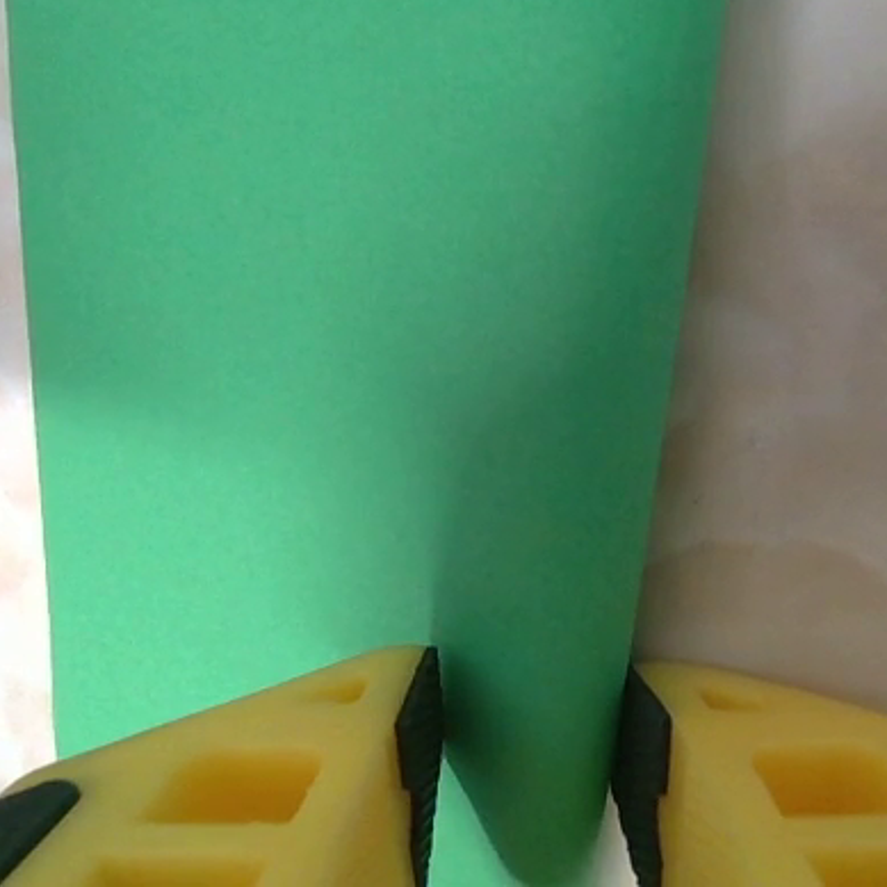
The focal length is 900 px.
With the gripper as reference, the thin bright green paper sheet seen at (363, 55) sits to the left.
As shown by the wrist cam, the gripper reaches the thin bright green paper sheet in aim by moving up.
